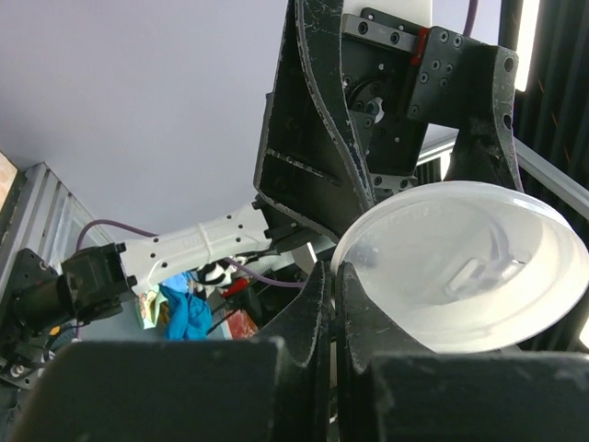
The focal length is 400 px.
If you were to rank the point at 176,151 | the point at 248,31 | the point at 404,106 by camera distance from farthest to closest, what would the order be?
the point at 176,151 → the point at 248,31 → the point at 404,106

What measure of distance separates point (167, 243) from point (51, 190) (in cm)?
33.6

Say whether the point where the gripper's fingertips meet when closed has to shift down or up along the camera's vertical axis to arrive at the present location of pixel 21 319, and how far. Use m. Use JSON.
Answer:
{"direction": "down", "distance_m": 0.103}

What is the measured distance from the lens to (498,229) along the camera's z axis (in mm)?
154

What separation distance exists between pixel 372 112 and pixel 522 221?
0.370 ft

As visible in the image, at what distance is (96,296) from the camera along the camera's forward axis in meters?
0.513

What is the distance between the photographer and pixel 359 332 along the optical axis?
81mm

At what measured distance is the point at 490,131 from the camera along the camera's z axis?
211mm

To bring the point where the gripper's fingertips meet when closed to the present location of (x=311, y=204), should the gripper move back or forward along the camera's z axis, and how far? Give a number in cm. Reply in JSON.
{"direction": "forward", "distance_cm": 4.0}

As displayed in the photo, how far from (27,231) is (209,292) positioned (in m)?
0.559

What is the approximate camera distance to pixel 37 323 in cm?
53.3

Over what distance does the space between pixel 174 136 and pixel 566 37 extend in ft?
7.792

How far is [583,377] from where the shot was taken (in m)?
0.029

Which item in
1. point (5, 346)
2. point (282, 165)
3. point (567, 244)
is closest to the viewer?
point (567, 244)

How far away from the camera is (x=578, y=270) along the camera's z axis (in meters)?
0.146

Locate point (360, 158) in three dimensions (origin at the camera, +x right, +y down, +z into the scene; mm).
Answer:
(27, -25, 160)

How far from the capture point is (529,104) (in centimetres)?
252.6

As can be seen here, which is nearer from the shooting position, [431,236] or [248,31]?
[431,236]

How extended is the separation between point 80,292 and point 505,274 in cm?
50.1

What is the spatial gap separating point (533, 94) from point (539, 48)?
303 millimetres

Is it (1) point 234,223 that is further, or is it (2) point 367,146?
(1) point 234,223

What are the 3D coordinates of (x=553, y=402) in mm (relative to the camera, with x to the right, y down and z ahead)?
(20, 14, 28)

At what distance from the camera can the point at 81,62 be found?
0.676m

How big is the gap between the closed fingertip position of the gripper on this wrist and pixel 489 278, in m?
0.073

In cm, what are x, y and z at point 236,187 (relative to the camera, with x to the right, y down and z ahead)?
(-12.6, -7.6, 91.0)

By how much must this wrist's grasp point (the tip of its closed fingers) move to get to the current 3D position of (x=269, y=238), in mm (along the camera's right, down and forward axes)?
(-49, 5, 423)

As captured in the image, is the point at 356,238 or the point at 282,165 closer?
the point at 356,238
